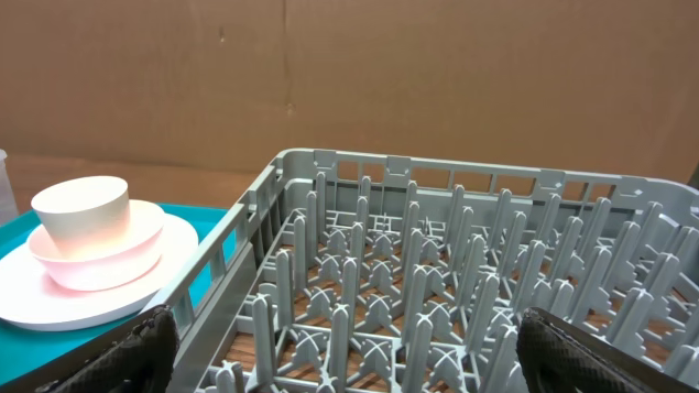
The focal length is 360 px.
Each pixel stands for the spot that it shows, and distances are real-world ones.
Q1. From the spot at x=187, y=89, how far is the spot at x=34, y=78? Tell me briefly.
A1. roughly 283 millimeters

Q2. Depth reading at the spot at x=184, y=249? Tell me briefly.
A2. About 389 millimeters.

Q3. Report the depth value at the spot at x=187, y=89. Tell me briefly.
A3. Approximately 590 millimeters.

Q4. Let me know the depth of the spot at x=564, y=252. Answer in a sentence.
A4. I'd estimate 371 millimeters.

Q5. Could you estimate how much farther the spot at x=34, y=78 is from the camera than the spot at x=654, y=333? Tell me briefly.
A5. Roughly 272 millimeters farther from the camera.

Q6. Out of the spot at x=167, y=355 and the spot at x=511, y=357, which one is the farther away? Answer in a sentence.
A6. That's the spot at x=511, y=357.

